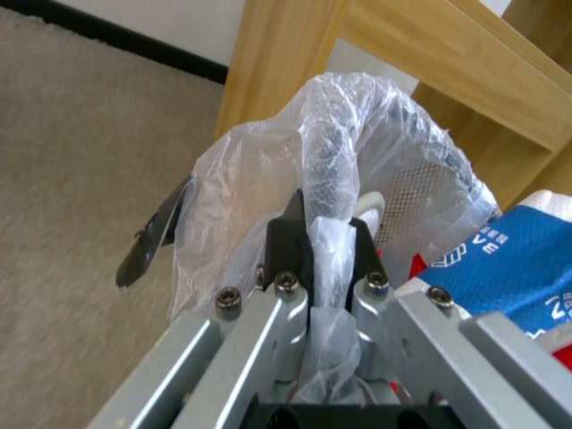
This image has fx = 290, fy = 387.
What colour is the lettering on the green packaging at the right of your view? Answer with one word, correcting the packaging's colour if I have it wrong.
Blue

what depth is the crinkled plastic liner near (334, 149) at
11.3 centimetres

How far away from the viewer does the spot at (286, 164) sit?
14.3 centimetres

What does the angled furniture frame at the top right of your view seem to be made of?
Light-coloured wood

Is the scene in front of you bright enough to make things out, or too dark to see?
Bright enough to see

